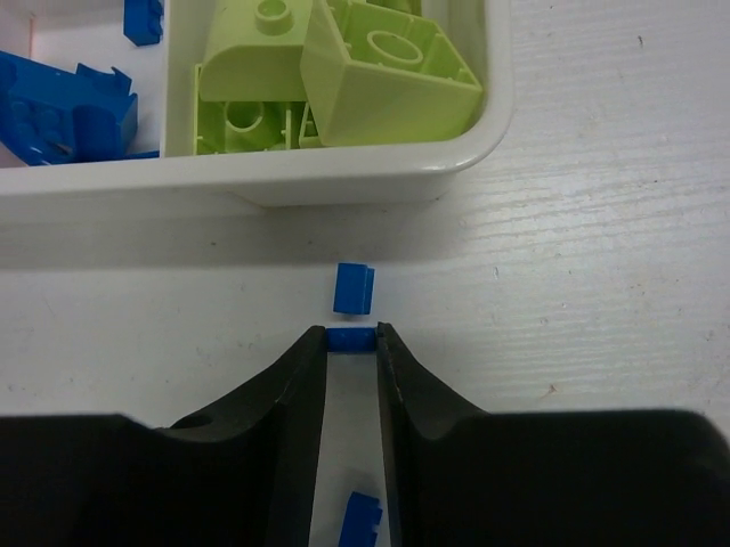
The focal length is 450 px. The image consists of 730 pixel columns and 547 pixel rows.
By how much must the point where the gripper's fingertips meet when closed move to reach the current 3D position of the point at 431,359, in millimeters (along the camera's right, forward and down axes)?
(27, 1, 8)

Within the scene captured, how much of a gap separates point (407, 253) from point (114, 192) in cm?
8.9

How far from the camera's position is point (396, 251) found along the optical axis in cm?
15.5

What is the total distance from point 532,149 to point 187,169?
0.108m

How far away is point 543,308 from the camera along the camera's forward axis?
0.145m

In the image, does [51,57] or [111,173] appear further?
[51,57]

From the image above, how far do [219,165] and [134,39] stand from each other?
0.358ft

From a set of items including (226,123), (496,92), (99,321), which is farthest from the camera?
(99,321)

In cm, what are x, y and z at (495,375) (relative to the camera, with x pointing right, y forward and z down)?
(4.2, 14.7, 3.2)

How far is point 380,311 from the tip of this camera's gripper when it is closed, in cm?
1.3

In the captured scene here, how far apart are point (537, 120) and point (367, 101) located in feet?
0.274

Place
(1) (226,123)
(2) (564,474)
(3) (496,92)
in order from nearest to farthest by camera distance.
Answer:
(2) (564,474) < (3) (496,92) < (1) (226,123)

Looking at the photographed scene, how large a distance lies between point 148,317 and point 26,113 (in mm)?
77

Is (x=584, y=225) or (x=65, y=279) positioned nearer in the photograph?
(x=584, y=225)

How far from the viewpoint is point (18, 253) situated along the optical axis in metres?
0.180

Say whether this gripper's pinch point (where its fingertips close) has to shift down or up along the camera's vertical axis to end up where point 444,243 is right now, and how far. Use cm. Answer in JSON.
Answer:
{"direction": "up", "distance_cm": 3.1}

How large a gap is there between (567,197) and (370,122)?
0.274 feet

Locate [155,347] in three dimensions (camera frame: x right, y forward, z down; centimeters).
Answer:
(-7.9, 16.7, 2.6)

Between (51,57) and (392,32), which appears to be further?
(51,57)

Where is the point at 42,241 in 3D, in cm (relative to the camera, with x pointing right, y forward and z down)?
(-13.0, 17.9, -1.4)

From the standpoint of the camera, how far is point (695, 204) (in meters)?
0.140

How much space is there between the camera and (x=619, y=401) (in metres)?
0.140

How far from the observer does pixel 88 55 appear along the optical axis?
17.5 centimetres

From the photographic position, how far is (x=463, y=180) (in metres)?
0.152

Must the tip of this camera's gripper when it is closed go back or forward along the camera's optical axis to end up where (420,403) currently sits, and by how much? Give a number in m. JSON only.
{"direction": "back", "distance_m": 0.068}

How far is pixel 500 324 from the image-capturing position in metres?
0.147

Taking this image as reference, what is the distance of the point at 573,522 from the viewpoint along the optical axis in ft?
0.095
